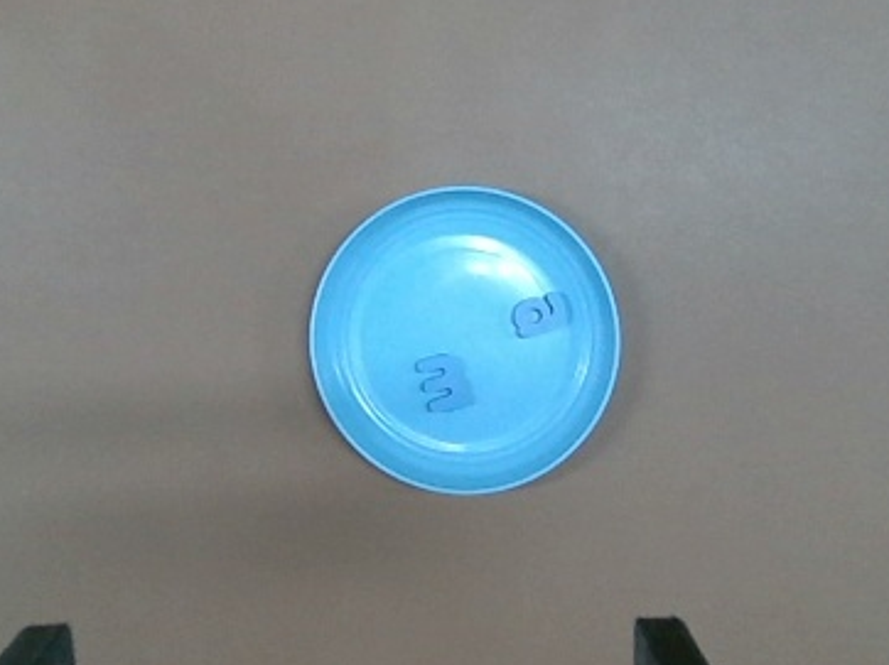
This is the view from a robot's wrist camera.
is the blue plate over 42 cm wide
Write 1 for yes and 0 for no. Answer: 0
The blue plate — depth (cm)? Answer: Approximately 62.2 cm
